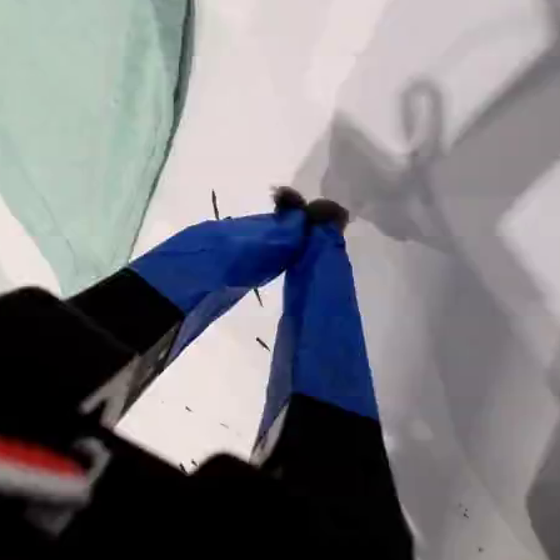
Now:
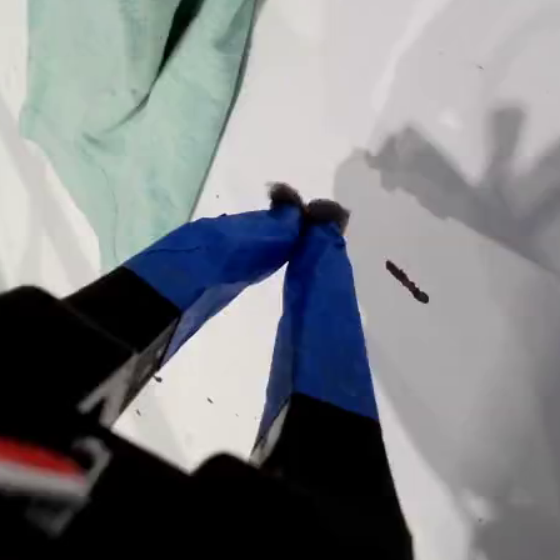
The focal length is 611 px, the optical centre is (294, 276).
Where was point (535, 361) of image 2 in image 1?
[423, 307]
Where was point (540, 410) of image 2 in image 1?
[430, 350]
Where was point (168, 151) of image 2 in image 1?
[72, 142]
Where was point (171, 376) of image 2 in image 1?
hidden
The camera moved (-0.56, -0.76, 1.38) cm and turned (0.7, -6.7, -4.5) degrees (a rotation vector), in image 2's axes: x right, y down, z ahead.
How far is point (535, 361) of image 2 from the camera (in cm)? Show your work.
Same point in image 1: (423, 307)
Lens distortion: small
Without the rotation = (423, 307) rotated by (-0.7, 6.7, 4.5) degrees = (497, 329)
Shift in x = 497 - 535 = -38 px
Pixels from centre = 497 - 294 = 203 px
Depth = (focal length × move right - pixels from centre × move ahead) / shift = (611 × (-0.56) - 203 × 1.38) / (-38) = (-342.16 - 280.14) / (-38) = -622.3 / (-38) = 16.4 cm
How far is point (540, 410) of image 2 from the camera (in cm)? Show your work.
Same point in image 1: (430, 350)
Lens distortion: small
Without the rotation = (430, 350) rotated by (-0.7, 6.7, 4.5) degrees = (501, 374)
Shift in x = 501 - 540 = -39 px
Pixels from centre = 501 - 294 = 207 px
Depth = (focal length × move right - pixels from centre × move ahead) / shift = (611 × (-0.56) - 207 × 1.38) / (-39) = (-342.16 - 285.66) / (-39) = -627.82 / (-39) = 16.1 cm
